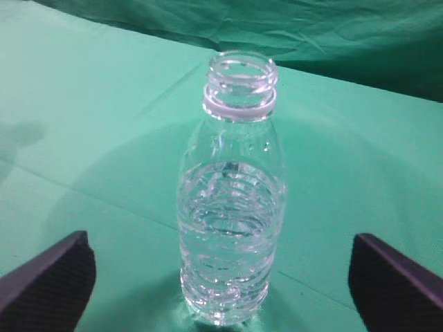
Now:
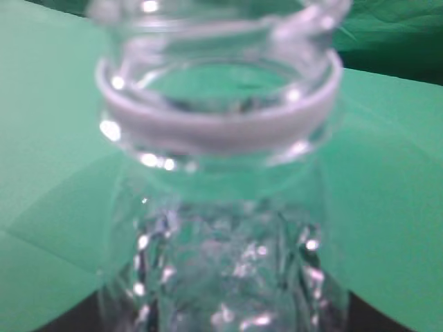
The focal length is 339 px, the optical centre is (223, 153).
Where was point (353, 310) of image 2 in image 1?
on the gripper
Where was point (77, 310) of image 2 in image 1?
on the gripper
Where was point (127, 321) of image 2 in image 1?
on the gripper
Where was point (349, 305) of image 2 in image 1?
on the gripper
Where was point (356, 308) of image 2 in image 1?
on the gripper
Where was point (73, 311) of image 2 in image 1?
on the gripper
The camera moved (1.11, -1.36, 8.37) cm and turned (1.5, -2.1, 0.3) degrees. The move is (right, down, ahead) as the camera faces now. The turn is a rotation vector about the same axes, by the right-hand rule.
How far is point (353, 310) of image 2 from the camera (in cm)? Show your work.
Same point in image 1: it moves with the camera, so can't triangulate
Depth ≈ 7.2 cm
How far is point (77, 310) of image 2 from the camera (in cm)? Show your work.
Same point in image 1: it moves with the camera, so can't triangulate
Depth ≈ 7.0 cm
